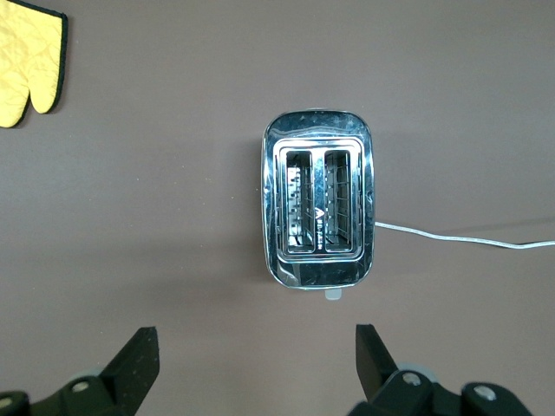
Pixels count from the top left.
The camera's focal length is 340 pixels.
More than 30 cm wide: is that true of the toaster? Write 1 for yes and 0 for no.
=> 0
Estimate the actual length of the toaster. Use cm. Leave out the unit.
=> 24.5
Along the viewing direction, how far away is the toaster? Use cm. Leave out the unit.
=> 46.3
